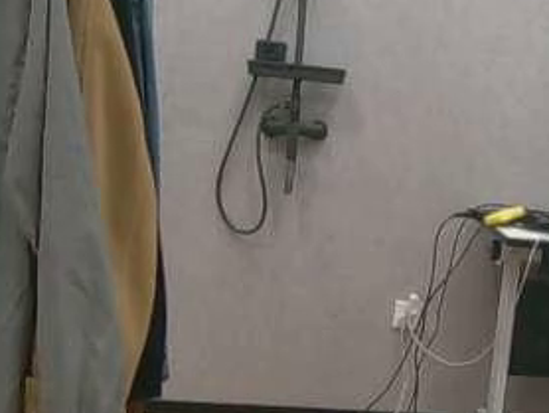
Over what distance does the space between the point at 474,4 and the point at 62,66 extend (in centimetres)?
170.6

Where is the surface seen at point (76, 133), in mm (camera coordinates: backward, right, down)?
(-925, -214, -79)

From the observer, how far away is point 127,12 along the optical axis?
110.7cm

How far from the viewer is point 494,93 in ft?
7.745

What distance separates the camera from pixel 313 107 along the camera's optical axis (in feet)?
7.916

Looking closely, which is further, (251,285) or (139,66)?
(251,285)

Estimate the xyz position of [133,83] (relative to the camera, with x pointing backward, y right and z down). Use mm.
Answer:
(-1049, -173, -153)

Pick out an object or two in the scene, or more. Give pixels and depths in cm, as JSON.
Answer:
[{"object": "bench", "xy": [548, 234], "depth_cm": 193.9}]

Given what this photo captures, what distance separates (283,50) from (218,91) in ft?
0.819

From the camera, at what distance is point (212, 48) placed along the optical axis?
2419 mm

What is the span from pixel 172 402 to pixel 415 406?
0.780 m

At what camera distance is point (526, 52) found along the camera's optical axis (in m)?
2.338

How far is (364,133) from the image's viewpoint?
2410 mm

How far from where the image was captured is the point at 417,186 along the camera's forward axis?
2414 millimetres

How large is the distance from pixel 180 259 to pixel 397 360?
0.756 meters

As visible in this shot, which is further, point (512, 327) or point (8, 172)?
point (512, 327)

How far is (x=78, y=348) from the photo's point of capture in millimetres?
921
